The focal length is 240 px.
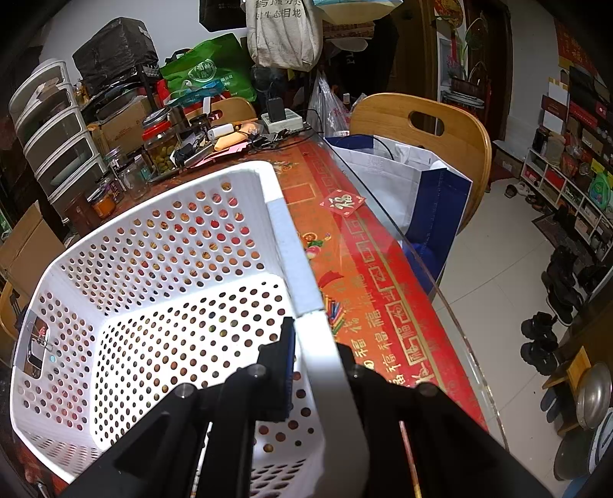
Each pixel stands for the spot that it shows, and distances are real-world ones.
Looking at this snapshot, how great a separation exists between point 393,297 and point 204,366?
0.207 m

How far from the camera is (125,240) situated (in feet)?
0.661

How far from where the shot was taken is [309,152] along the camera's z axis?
50.2cm

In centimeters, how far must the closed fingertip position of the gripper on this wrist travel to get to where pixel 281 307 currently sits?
10.5

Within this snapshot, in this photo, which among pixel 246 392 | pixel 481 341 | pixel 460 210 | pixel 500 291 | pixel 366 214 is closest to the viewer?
pixel 246 392

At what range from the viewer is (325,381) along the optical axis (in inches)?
3.09

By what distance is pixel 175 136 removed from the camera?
0.528 m

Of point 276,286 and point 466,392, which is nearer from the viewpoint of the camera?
point 466,392

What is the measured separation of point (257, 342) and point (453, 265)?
1.286m

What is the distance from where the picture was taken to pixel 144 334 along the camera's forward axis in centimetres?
23.0

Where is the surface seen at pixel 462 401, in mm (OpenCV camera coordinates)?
(142, 124, 148)

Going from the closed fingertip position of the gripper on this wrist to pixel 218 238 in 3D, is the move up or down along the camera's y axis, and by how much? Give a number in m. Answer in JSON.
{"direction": "up", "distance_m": 0.062}

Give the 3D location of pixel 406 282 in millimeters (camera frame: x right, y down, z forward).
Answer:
(112, 21, 240)

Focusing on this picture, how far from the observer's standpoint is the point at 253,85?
3.083ft

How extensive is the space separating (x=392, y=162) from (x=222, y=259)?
37.3cm

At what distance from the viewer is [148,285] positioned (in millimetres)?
236

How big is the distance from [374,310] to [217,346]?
0.533ft

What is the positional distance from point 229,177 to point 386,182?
35.7cm

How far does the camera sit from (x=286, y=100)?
0.971 metres

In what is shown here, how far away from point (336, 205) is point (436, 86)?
2159 millimetres

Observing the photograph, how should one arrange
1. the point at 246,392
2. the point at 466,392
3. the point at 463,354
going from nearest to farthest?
the point at 246,392 < the point at 466,392 < the point at 463,354

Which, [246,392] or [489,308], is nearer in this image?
[246,392]

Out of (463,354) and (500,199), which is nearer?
(463,354)

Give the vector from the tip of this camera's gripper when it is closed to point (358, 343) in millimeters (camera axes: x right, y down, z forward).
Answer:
(50, 38, 77)

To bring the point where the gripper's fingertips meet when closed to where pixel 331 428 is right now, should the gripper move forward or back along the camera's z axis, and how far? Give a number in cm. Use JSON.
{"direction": "back", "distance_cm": 6.5}

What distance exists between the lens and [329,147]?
1.665 feet

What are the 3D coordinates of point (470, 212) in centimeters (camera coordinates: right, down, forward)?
(33.7, -10.3, 38.4)
